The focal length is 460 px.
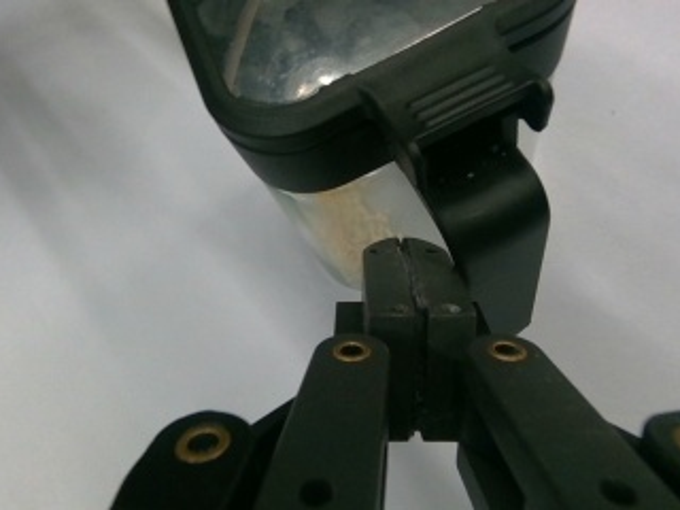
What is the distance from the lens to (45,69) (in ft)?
0.823

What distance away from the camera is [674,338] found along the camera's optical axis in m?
0.124

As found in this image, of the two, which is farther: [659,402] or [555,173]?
[555,173]

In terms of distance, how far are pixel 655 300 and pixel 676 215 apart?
3.0cm

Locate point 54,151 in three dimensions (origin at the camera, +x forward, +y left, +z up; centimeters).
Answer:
(22.3, 13.4, 4.8)

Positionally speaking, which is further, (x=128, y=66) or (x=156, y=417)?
(x=128, y=66)

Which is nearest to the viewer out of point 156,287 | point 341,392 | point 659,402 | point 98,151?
point 341,392

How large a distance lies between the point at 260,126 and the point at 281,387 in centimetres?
9.2

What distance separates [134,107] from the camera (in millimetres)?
221

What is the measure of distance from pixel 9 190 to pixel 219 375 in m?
0.146

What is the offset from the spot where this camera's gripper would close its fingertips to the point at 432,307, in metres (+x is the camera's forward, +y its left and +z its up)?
(-0.034, -0.001, -0.002)

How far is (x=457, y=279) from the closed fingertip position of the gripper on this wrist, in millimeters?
27

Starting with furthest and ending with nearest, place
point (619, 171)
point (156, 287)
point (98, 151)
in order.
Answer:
point (98, 151), point (156, 287), point (619, 171)

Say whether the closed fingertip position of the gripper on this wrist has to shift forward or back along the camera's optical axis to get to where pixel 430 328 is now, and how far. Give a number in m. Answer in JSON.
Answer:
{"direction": "back", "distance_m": 0.037}

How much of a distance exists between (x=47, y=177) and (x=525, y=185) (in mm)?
219

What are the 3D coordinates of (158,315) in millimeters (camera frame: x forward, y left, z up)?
(173, 66, -22)

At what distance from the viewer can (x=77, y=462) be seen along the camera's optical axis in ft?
0.518

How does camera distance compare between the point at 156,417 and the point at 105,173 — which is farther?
the point at 105,173

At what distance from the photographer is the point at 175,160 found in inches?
7.93

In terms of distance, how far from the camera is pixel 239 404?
151 mm

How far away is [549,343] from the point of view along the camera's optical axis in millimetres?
132

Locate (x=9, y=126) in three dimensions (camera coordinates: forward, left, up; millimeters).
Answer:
(239, 165, 64)

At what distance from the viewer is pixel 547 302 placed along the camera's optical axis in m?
0.137

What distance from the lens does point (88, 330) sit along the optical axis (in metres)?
0.178

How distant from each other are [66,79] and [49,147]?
43 mm

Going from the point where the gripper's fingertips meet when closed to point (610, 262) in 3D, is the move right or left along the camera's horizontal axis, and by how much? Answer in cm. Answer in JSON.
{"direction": "right", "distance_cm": 6.8}

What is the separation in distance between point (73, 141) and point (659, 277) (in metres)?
0.245
